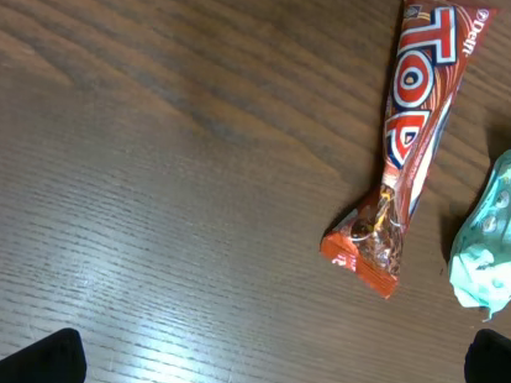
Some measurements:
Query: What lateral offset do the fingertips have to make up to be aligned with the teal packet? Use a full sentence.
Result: To be in line with the teal packet, the fingertips should slide 0.141 meters right.
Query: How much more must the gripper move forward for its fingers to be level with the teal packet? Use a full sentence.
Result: Moving straight along its axis, the tool tip reaches the level of the teal packet after 0.141 meters.
